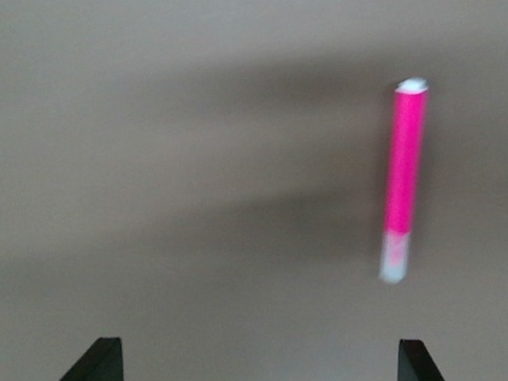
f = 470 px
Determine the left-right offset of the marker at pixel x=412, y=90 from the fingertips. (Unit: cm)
7.9 right

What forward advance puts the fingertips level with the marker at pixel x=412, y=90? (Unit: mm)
111

